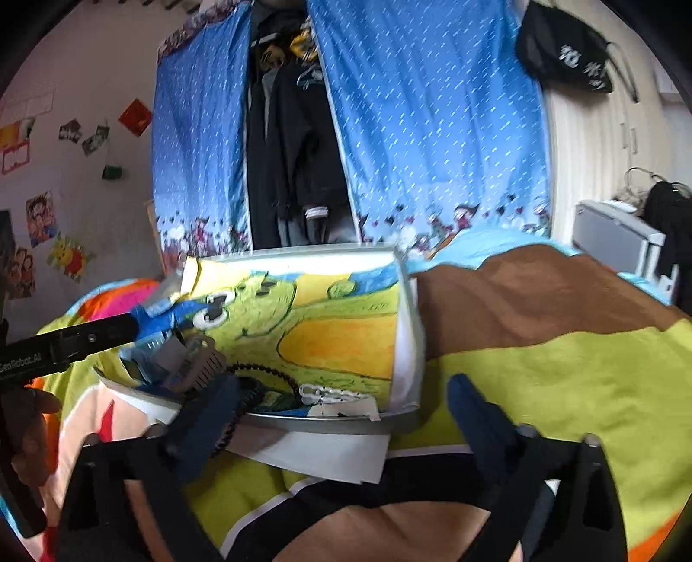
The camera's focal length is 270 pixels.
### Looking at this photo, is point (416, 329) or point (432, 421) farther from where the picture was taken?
Point (416, 329)

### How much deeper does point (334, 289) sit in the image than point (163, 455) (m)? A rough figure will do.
About 0.27 m

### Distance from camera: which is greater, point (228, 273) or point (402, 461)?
Point (228, 273)

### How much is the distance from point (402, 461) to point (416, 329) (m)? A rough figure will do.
About 0.11 m

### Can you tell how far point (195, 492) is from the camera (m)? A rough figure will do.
About 0.15 m

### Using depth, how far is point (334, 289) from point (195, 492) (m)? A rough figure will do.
About 0.27 m

